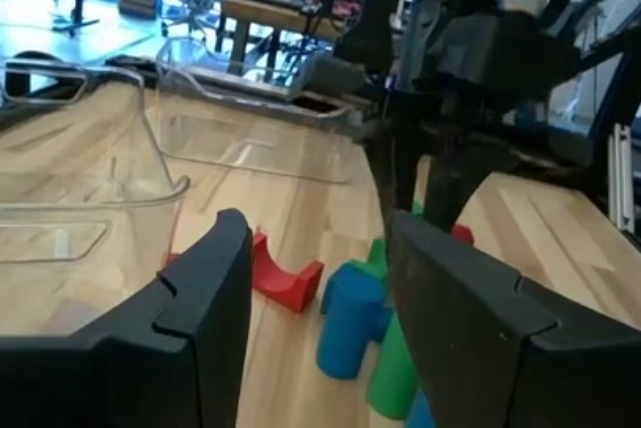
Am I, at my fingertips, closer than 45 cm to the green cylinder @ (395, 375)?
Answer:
Yes
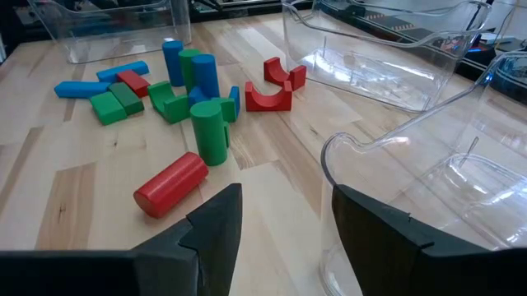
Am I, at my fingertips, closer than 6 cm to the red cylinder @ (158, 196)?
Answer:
No
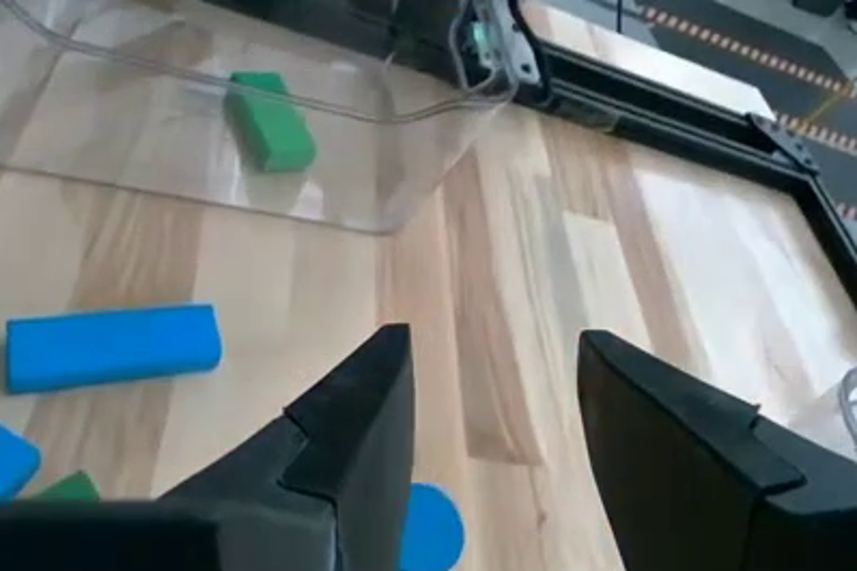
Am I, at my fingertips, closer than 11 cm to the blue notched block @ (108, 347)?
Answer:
No
